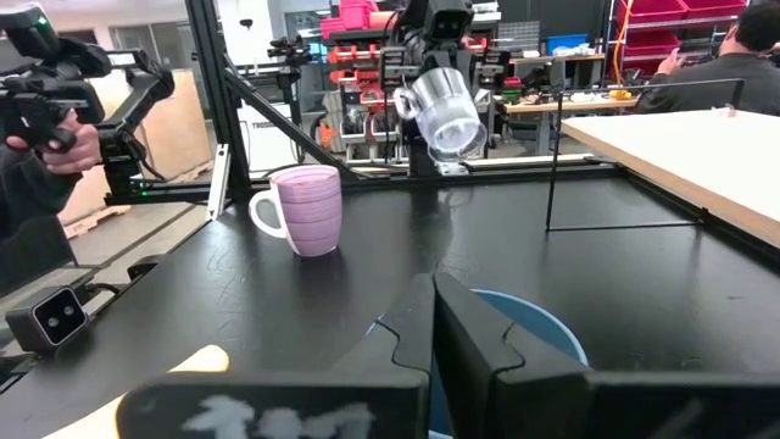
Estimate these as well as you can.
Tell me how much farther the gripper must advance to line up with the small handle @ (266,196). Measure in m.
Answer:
Roughly 0.396 m.
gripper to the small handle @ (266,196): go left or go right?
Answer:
Left.
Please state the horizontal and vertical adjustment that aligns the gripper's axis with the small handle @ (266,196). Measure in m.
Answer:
Left 0.176 m and down 0.096 m.
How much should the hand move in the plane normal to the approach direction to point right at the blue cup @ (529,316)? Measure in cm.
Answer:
Right 4.9 cm and down 4.3 cm.
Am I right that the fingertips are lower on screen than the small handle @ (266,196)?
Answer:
Yes.
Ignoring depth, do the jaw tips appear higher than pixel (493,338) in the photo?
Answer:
Yes.
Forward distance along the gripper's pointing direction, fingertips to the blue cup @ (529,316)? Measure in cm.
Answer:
Roughly 5.0 cm.
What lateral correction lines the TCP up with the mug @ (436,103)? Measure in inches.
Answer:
Right 1.5 in.
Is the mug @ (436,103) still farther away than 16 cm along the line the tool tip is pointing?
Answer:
Yes.
